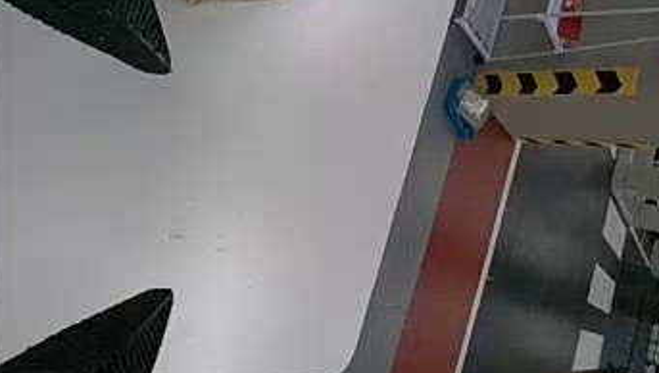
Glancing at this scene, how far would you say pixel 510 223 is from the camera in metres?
3.174

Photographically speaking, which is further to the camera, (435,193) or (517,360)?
(517,360)

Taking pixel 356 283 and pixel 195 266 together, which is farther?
pixel 356 283

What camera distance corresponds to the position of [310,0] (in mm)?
452

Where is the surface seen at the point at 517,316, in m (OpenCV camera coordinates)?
(1.640, 1.130, 3.601)

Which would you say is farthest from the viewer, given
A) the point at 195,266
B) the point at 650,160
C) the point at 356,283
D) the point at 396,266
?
the point at 650,160

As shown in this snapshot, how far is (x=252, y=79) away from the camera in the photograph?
0.416 m

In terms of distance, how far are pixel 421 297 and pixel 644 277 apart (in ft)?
31.759

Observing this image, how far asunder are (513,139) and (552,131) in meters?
0.380

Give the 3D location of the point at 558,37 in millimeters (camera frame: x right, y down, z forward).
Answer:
(1113, -725, 1980)

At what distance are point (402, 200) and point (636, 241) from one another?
8.265m

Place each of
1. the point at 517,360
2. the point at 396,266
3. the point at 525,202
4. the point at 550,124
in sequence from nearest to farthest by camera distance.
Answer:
the point at 396,266
the point at 550,124
the point at 525,202
the point at 517,360

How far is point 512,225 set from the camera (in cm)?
322.2

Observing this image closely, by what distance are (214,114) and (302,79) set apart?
11.5 cm

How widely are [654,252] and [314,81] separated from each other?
11.874 m

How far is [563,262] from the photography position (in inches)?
175.05

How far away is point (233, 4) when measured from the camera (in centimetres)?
38.9

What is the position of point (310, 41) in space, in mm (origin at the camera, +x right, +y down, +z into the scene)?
(-21, -161, 460)

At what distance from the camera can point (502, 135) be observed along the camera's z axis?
111.88 inches

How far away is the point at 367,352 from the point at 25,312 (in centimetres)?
192.0

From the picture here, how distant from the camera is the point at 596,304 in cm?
605.7

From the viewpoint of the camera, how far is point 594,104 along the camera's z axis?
215.5 cm

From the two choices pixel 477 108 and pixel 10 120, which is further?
pixel 477 108
